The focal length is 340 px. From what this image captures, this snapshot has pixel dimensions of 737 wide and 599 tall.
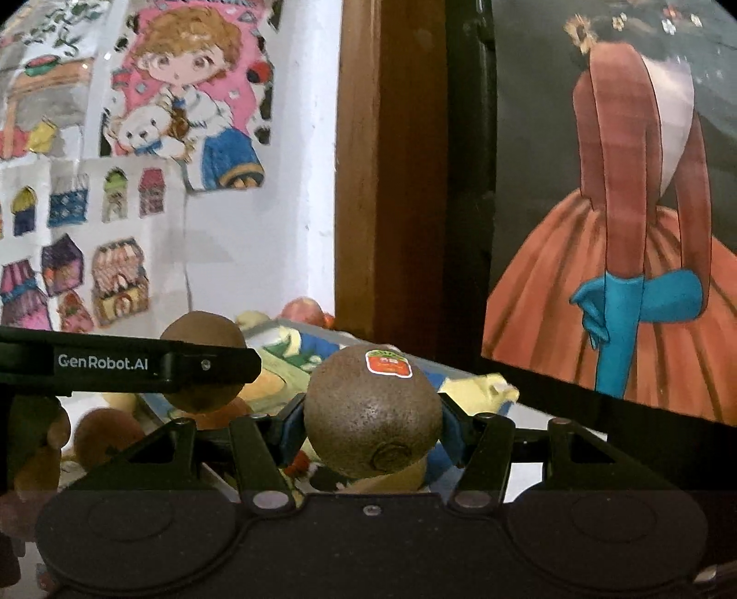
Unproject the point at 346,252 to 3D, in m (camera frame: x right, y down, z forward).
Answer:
(-0.041, -0.102, 0.526)

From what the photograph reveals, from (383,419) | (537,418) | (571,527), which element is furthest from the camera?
(537,418)

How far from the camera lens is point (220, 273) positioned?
1.527 ft

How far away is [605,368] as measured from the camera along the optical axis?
512mm

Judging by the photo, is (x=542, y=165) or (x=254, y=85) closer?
(x=254, y=85)

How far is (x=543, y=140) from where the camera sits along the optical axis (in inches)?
18.89

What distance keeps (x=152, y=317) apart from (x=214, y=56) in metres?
0.378

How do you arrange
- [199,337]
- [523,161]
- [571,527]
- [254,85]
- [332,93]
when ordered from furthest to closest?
[523,161] > [332,93] > [254,85] > [199,337] > [571,527]

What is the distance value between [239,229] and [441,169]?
0.371m

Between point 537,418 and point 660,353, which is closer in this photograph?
point 537,418

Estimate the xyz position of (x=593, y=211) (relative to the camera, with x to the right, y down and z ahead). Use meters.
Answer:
(0.365, -0.177, 0.466)

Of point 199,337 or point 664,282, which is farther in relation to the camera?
point 664,282

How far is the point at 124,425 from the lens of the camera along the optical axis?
0.702ft

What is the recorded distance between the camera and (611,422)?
1.717 feet

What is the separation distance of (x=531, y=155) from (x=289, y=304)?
0.482m

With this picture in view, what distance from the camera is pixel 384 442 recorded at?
0.104 m

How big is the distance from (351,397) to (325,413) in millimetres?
10

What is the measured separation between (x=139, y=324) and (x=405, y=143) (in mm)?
469

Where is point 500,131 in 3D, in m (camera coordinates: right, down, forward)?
(0.227, -0.334, 0.520)

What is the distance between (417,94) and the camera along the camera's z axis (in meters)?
0.485

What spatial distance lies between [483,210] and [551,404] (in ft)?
1.302

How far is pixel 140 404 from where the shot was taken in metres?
0.307

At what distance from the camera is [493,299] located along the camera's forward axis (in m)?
0.628
